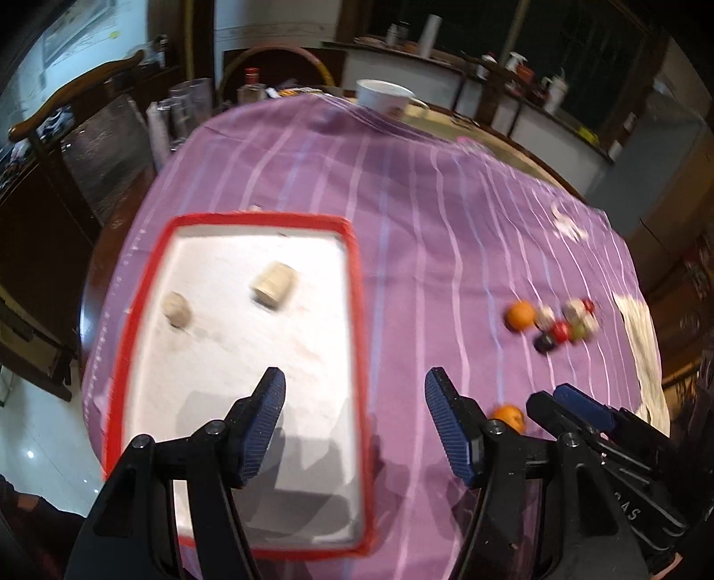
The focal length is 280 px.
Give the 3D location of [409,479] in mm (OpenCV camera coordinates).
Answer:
(43, 141, 179)

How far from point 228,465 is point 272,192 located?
1.006 ft

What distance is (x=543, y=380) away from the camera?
240 mm

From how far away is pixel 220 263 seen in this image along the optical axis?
25.5 centimetres

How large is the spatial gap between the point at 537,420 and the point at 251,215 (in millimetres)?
303

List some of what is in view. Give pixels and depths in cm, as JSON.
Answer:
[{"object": "red-rimmed tray", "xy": [355, 285], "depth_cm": 23.2}, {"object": "purple cloth", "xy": [402, 200], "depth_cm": 34.9}]

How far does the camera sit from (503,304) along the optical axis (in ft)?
0.932

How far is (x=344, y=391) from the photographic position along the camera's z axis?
0.211 metres

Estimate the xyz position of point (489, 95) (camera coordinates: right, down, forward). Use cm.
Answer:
(70.1, -107.1, 100.8)

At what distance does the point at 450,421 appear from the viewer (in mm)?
85

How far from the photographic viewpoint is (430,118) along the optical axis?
0.666m

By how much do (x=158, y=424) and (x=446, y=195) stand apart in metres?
0.454

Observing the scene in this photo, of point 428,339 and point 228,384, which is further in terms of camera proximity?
point 428,339

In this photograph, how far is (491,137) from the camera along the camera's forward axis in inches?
27.59

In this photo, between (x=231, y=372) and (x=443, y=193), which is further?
(x=443, y=193)

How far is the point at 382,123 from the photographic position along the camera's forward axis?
0.417m

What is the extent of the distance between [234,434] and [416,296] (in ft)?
0.736
